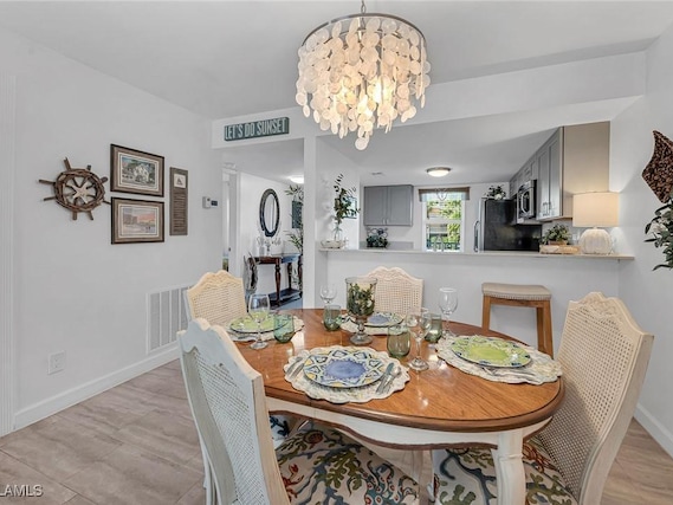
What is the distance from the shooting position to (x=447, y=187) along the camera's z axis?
6.20 m

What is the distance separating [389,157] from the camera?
4045mm

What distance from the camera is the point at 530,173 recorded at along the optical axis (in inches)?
155

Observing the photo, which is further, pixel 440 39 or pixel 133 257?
pixel 133 257

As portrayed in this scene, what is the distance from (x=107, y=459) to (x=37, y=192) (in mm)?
1652

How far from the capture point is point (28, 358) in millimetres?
2104

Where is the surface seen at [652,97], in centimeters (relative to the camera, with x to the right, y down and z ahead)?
(194, -95, 203)

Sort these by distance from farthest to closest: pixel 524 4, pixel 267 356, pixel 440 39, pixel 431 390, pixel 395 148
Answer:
pixel 395 148 → pixel 440 39 → pixel 524 4 → pixel 267 356 → pixel 431 390

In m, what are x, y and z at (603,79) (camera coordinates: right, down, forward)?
(1.76, -1.14, 2.18)

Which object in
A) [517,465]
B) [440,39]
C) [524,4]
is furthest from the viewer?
[440,39]

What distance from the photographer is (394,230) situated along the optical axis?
6556 mm

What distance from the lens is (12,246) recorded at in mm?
1979

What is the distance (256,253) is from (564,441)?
4969 mm

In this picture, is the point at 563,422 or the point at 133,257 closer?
the point at 563,422

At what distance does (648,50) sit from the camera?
2062mm

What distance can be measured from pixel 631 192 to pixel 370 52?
2114 mm

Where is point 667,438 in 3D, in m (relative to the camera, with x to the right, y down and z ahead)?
(1.82, 1.02, 1.82)

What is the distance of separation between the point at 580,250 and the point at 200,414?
8.91ft

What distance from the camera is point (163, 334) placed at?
9.92 ft

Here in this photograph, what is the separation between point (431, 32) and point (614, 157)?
1.75m

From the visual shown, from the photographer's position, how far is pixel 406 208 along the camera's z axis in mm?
6211

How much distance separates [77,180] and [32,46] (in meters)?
0.82
